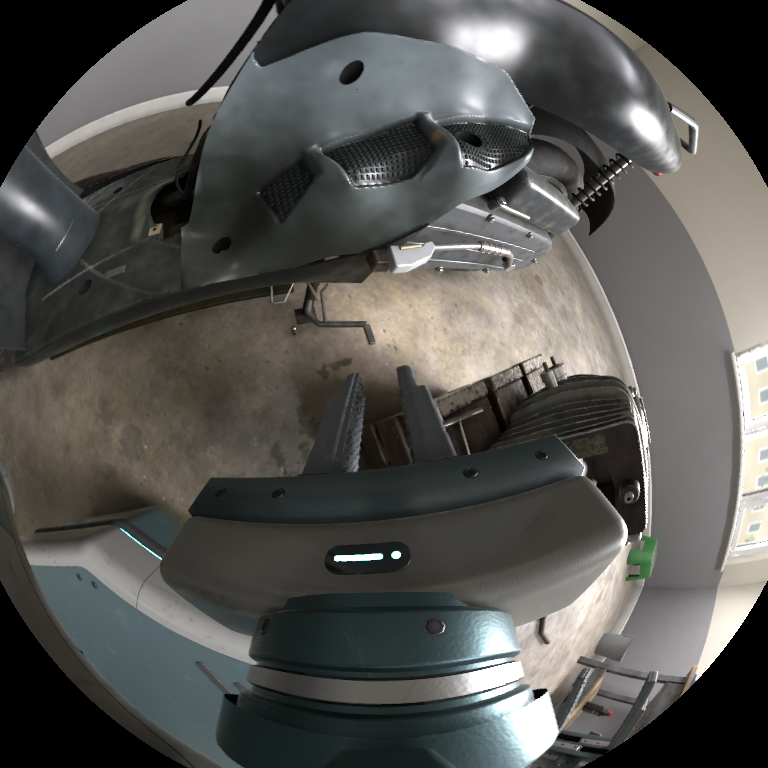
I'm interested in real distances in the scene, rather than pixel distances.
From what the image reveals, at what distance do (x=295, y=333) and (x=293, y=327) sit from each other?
1.3cm

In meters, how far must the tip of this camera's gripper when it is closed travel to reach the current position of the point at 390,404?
0.341

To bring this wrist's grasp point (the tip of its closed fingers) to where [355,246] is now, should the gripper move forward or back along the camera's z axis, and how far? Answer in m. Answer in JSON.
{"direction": "forward", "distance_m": 0.058}

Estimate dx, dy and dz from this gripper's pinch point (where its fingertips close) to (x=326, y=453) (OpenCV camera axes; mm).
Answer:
(-22, 30, -102)

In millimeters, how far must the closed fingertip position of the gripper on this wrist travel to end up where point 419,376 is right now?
394

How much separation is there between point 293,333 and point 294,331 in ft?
0.037

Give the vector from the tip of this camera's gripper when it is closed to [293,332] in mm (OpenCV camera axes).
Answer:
(-176, -101, 277)

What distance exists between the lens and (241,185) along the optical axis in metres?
0.197

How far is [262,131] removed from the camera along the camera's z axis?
0.466ft

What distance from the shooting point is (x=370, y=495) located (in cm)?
6.7

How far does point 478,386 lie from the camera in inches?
11.62

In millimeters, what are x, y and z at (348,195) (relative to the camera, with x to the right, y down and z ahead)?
(-32, -168, 188)

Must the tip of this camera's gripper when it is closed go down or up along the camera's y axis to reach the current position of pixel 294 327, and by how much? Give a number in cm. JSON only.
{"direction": "up", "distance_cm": 11.2}

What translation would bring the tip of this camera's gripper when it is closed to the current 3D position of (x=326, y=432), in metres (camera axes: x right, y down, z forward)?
(-0.026, 0.024, -0.085)

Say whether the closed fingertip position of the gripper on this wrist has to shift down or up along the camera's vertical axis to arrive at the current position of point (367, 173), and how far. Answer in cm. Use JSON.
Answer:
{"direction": "up", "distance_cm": 18.6}

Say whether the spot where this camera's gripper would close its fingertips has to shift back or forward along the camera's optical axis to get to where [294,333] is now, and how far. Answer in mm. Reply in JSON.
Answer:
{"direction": "forward", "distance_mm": 287}

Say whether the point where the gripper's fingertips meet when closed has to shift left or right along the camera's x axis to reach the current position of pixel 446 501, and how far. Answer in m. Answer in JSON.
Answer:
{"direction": "right", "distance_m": 0.019}

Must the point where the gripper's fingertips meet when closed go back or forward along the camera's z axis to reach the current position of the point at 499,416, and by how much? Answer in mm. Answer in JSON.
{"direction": "forward", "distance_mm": 104}

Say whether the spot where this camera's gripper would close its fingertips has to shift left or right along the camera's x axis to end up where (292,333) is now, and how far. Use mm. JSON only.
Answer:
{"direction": "left", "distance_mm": 181}
